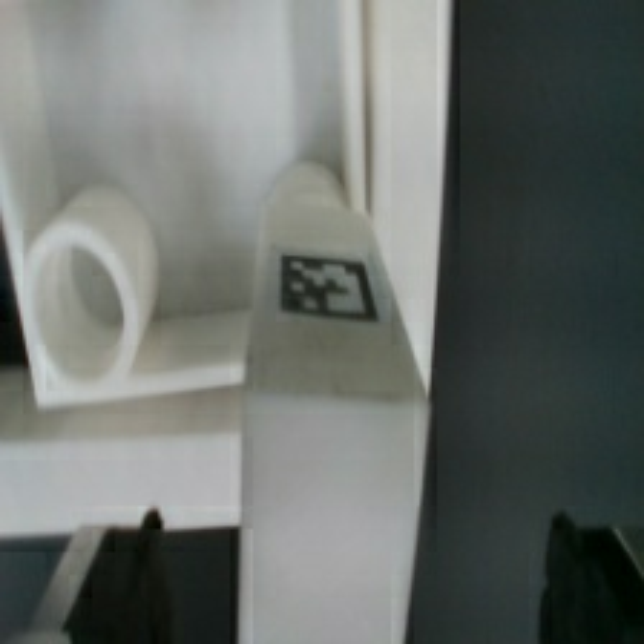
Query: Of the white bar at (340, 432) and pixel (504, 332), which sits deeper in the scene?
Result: pixel (504, 332)
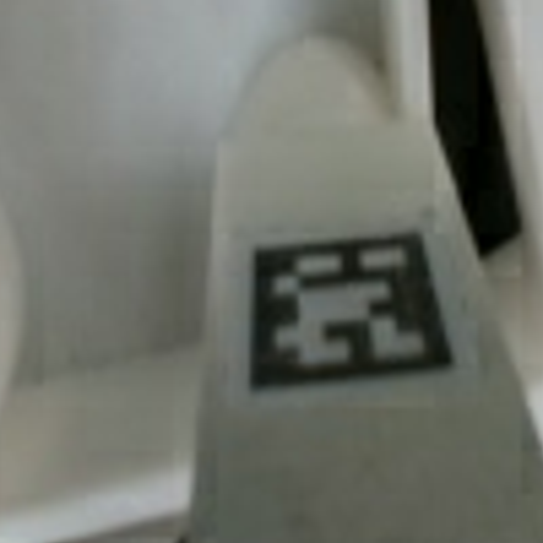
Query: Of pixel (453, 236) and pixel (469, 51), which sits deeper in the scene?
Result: pixel (469, 51)
